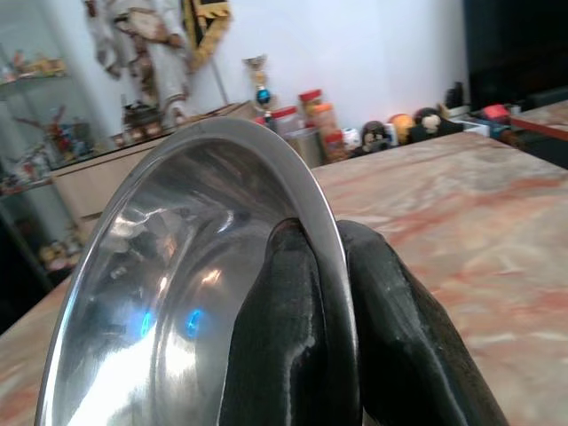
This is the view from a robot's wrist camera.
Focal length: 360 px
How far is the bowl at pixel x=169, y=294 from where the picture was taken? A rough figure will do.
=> about 17cm
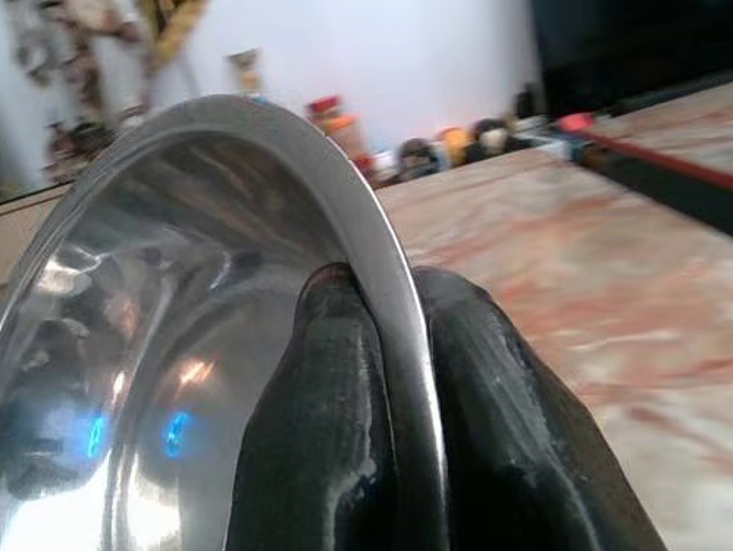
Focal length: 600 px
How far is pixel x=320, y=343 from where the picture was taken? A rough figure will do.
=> about 7cm
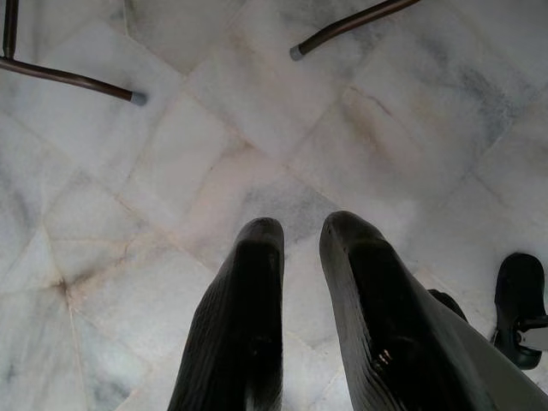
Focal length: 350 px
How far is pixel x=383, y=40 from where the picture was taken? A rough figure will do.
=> about 68cm
